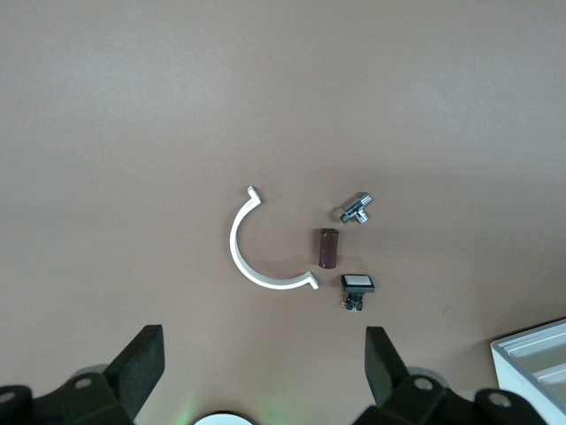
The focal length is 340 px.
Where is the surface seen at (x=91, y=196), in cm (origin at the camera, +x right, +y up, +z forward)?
(-30.6, 3.2, 53.6)

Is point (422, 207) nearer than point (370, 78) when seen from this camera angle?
No

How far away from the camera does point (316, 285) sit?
0.570 meters

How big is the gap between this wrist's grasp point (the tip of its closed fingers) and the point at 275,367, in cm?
51.6

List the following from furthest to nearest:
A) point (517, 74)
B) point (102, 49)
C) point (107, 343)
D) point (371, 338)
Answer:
point (107, 343) → point (517, 74) → point (102, 49) → point (371, 338)

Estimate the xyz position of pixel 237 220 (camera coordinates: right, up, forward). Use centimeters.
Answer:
(-7.6, -0.6, 53.7)

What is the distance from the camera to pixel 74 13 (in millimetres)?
467

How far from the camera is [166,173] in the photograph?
53.0 centimetres

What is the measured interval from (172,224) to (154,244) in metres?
0.047

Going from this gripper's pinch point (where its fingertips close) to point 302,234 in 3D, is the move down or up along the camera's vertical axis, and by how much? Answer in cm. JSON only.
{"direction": "up", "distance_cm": 3.3}

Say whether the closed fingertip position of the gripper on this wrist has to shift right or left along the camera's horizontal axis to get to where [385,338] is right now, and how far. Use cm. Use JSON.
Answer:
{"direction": "right", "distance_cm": 4.9}

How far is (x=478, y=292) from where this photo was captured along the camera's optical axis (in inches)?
24.05

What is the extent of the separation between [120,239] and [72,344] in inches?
8.93

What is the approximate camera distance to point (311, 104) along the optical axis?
0.511 m

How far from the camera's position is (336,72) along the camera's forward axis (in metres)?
0.500

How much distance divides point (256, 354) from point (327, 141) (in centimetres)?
39.8

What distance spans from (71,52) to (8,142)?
16.8 cm

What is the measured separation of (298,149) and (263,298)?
0.261 metres

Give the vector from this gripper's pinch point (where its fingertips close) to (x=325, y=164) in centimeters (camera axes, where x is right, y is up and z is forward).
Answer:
(7.3, 14.3, 37.2)

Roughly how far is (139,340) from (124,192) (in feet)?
1.503

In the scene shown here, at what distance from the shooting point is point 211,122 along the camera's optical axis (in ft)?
1.681

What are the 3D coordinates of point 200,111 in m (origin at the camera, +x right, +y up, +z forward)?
(-0.127, 0.156, 0.508)

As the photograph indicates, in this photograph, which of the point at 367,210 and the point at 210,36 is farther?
the point at 367,210

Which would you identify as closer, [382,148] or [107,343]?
[382,148]

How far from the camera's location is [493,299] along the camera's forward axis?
61.6 cm

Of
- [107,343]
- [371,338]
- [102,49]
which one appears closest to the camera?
[371,338]

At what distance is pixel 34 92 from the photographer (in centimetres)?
49.2
